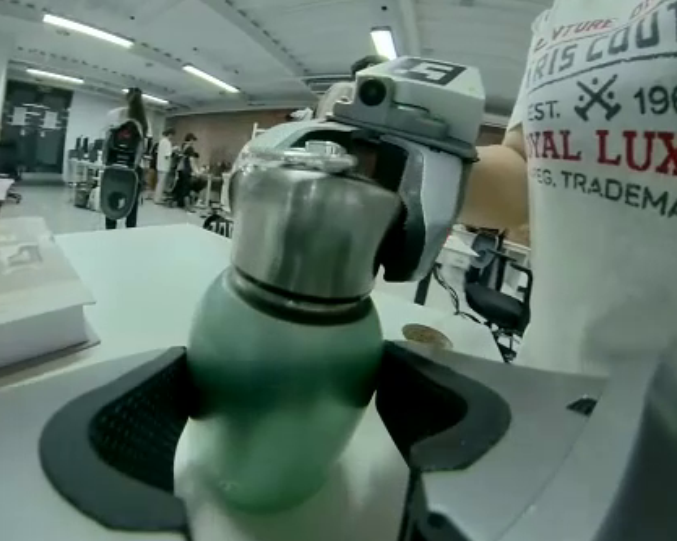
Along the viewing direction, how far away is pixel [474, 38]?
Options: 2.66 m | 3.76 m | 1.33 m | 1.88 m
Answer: 1.88 m
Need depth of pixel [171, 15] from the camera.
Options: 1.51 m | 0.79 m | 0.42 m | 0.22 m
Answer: 1.51 m
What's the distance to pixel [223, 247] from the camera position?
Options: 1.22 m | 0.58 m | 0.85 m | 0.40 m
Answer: 0.40 m
